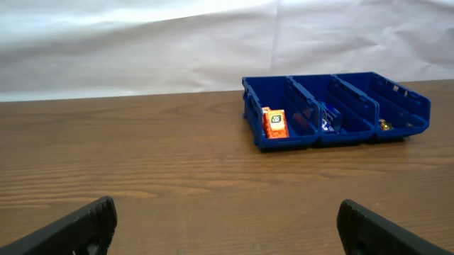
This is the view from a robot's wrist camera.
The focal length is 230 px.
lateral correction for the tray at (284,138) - right
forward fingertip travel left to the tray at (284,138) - 10 in
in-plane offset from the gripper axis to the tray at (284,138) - right 3 in and down 4 in
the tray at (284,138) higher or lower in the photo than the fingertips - higher
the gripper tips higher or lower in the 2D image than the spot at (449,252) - higher
